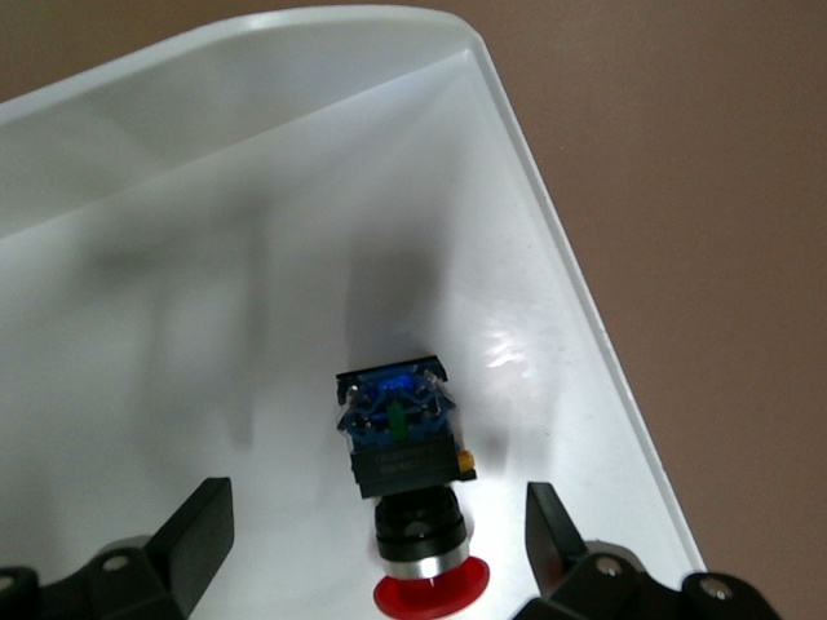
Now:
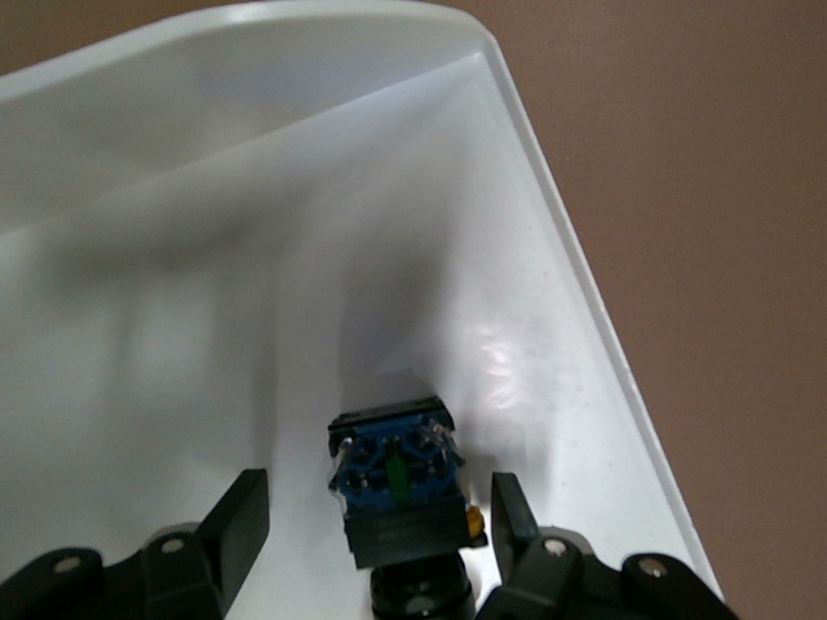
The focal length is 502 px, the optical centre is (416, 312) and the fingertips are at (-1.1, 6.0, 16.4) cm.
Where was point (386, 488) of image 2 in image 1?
[386, 429]
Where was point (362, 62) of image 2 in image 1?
[362, 61]
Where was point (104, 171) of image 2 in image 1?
[131, 164]
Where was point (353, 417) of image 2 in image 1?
[358, 370]
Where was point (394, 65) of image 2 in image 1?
[391, 63]
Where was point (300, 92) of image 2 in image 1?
[306, 90]
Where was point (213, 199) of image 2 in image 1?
[229, 186]
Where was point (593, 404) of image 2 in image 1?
[574, 363]
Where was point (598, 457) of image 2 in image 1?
[579, 410]
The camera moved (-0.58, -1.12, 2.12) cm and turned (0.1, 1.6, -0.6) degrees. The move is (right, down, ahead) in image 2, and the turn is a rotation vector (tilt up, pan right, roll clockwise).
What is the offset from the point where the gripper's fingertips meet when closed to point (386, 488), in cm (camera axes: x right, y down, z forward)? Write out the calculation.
Match in image 1: (386, 429)
Lens distortion: small
Corrected for the turn = (386, 429) rotated by (-0.1, -1.6, 0.6) degrees = (371, 430)
Parallax in y = 430 - 488 = -58 px
Pixels from centre = 430 - 312 = 118 px
Depth = (focal length * move down - pixels from centre * move ahead) / parallax = (502 * (-1.12) - 118 * 2.12) / (-58) = (-562.24 - 250.16) / (-58) = -812.4 / (-58) = 14.0 cm
Right of the camera = (x - centre x) * depth / focal length = (386 - 416) * 14.0 / 502 = -0.8 cm
Down from the camera = (y - centre y) * depth / focal length = (488 - 312) * 14.0 / 502 = 4.9 cm
From the fingertips = (right, down, depth) - fingertips = (-0.8, 4.9, 14.0) - (-1.1, 6.0, 16.4) = (0.3, -1.1, -2.4) cm
Between the fingers? maybe
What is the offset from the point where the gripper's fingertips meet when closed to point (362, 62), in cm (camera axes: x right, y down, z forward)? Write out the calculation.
Match in image 1: (362, 61)
Lens distortion: small, but the parallax is too slight for a reliable depth
Depth ~ 14.6 cm
Right of the camera = (x - centre x) * depth / focal length = (362 - 416) * 14.6 / 502 = -1.6 cm
Down from the camera = (y - centre y) * depth / focal length = (62 - 312) * 14.6 / 502 = -7.3 cm
From the fingertips = (right, down, depth) - fingertips = (-1.6, -7.3, 14.6) - (-1.1, 6.0, 16.4) = (-0.5, -13.3, -1.8) cm
Between the fingers? no
